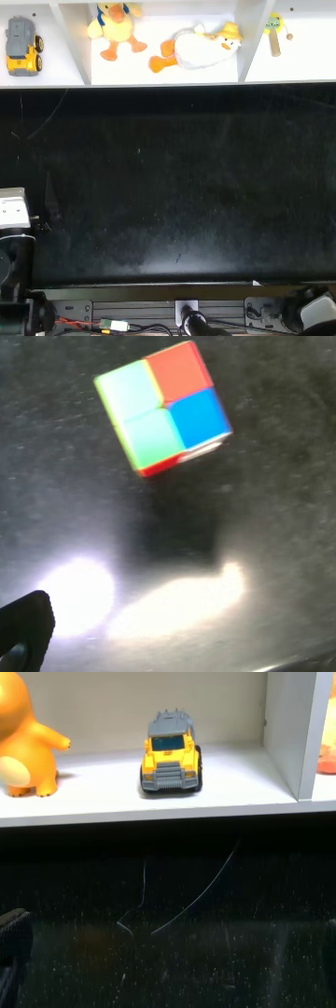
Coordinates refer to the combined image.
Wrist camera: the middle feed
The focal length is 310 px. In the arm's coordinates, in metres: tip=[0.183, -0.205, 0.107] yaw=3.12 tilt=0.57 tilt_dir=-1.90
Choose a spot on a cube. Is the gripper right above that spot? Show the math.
Cube: pixel (164, 405)
Spot straight below the gripper: (182, 543)
Error right in the image ≈ -0.011 m
Error up in the image ≈ 0.076 m
Image right, in the arm's axes = (cos(yaw), sin(yaw)) = (cos(3.12), sin(3.12)) = (-1.000, 0.022)
Image up, in the arm's axes = (-sin(yaw), cos(yaw)) = (-0.022, -1.000)
Move = error right · image right + error up · image up = -0.011 · (-1.000, 0.022) + 0.076 · (-0.022, -1.000) = (0.009, -0.076) m
Target = tip + move = (0.183, -0.205) + (0.009, -0.076) = (0.192, -0.281) m
Length of the move = √(0.009² + (-0.076)²) = 0.077 m
Lined up (within 0.02 m)? 0.077 ≥ 0.02, so no
